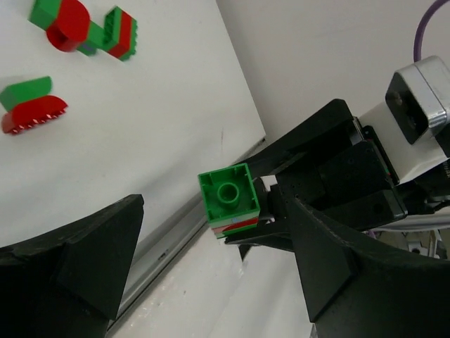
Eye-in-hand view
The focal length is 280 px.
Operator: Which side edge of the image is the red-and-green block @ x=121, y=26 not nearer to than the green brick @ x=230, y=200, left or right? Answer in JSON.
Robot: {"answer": "right"}
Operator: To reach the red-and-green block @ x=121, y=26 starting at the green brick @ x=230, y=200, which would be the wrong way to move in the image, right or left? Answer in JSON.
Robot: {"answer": "right"}
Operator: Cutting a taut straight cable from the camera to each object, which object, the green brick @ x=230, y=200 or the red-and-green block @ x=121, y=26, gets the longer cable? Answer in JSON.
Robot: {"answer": "the red-and-green block"}
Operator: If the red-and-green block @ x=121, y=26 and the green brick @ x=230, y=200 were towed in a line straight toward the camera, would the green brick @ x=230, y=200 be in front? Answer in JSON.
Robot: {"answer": "yes"}
